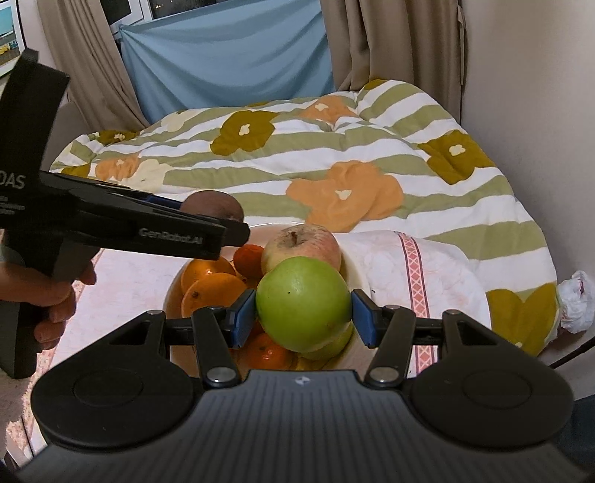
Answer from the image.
<question>What distance is the green apple @ column 303, row 303 from the camera at? Use millimetres.</question>
<answer>Approx. 113 millimetres</answer>
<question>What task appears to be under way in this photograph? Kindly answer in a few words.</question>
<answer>Gripping fruit at a bowl</answer>
<question>How far does the reddish apple @ column 301, row 242 lie from the point of view of this shot? Use millimetres.</question>
<answer>Approx. 232 millimetres</answer>
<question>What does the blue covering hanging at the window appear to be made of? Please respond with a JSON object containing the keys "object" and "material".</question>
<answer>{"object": "blue window covering", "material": "fabric"}</answer>
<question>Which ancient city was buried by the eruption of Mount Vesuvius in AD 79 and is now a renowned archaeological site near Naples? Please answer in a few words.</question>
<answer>Pompeii</answer>
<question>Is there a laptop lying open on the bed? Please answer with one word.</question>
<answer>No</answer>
